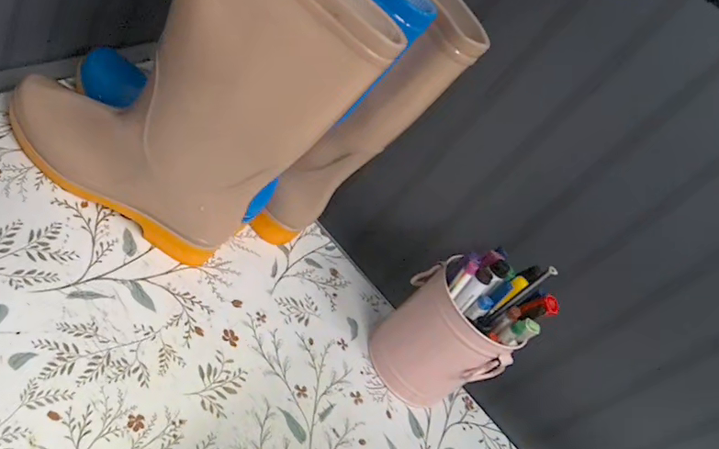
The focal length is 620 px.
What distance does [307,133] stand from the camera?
1.577ft

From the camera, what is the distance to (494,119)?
0.67 m

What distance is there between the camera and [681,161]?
2.019 ft

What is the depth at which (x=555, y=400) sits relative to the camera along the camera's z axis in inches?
28.85

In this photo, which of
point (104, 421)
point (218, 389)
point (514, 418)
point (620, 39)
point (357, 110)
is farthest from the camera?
point (514, 418)

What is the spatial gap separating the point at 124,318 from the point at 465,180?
0.39 metres

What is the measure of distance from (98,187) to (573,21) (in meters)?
0.44

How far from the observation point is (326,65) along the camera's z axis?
0.44m

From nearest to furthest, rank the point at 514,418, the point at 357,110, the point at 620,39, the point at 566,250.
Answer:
the point at 357,110
the point at 620,39
the point at 566,250
the point at 514,418

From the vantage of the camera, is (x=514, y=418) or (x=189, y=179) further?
(x=514, y=418)

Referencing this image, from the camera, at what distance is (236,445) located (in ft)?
1.58

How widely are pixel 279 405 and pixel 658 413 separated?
0.38m

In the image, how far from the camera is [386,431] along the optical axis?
0.59m

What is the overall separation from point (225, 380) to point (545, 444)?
40.6cm

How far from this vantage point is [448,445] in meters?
0.64

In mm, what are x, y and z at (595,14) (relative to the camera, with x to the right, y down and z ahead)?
(187, -165, 610)

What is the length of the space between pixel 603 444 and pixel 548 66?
369mm

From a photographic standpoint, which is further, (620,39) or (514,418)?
(514,418)

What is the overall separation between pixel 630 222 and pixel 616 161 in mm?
55

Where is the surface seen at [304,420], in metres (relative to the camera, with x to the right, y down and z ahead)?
(-0.051, 0.162, 0.543)

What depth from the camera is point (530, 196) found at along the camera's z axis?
680 millimetres

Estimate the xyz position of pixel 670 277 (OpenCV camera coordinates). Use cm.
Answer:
(26.2, 4.7, 64.5)

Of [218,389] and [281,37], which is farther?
[218,389]
